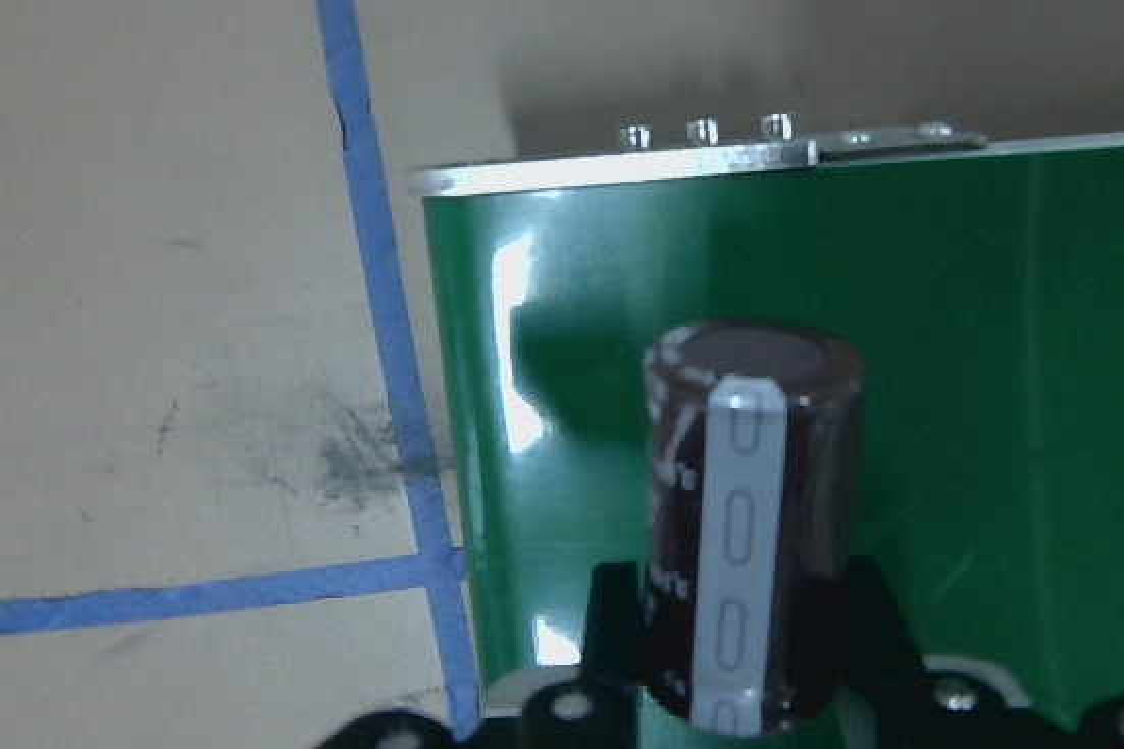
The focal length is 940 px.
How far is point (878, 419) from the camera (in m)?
0.20
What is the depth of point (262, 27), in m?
0.25
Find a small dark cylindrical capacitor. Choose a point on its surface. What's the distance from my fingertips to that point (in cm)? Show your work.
Where the fingertips would meet: pixel (731, 619), depth: about 16.0 cm
Small dark cylindrical capacitor: pixel (755, 405), depth: about 12.3 cm
Ahead = object depth - fingertip depth = 12.3 - 16.0 = -3.7 cm
Right of the fingertips: about 0.0 cm
Down from the fingertips: about -4.2 cm
Distance = sqrt(ahead^2 + right^2 + down^2) = sqrt((-3.7)^2 + 0.0^2 + (-4.2)^2) = 5.6 cm
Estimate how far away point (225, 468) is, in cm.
27.2
